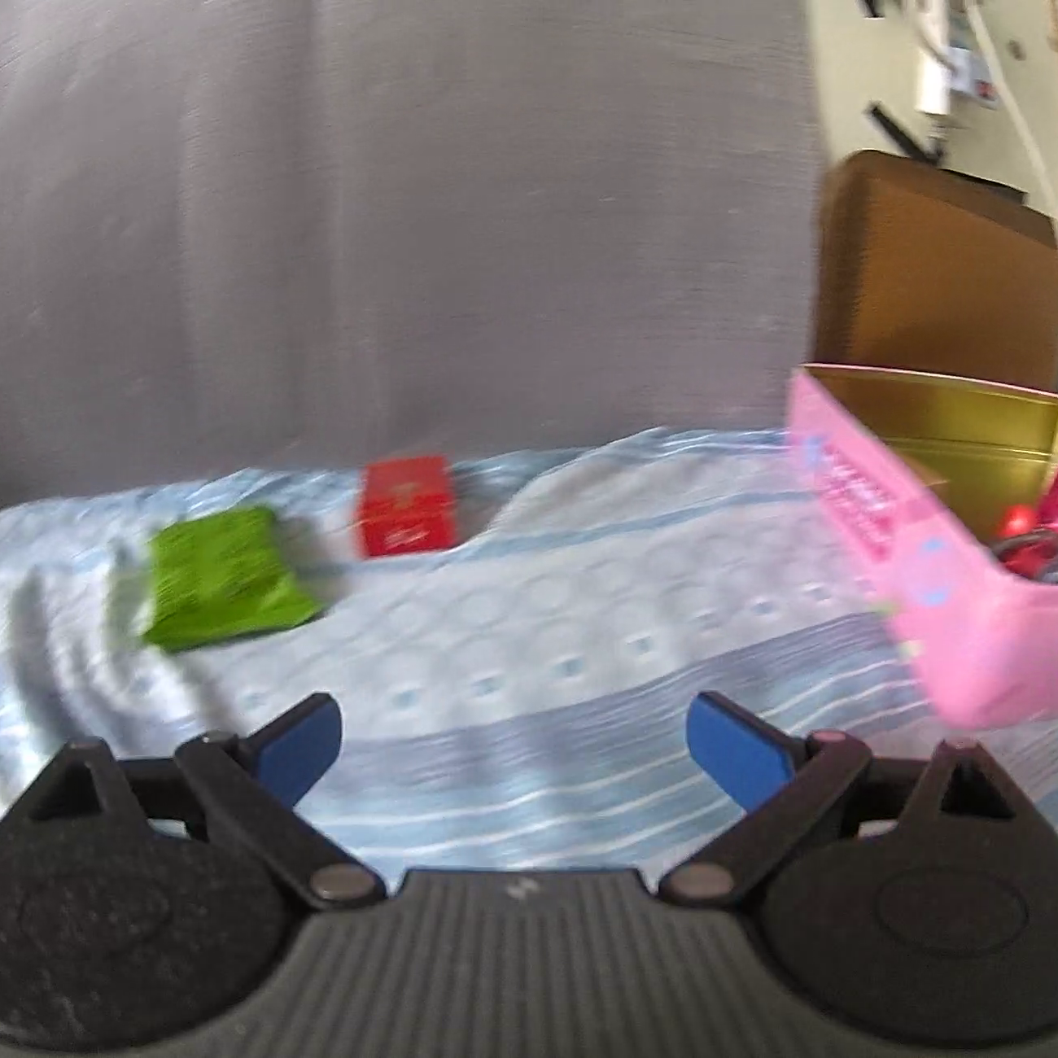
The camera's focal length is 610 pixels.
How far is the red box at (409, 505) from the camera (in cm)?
33.4
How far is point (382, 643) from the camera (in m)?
0.251
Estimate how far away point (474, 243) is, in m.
0.353
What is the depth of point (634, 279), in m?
0.375
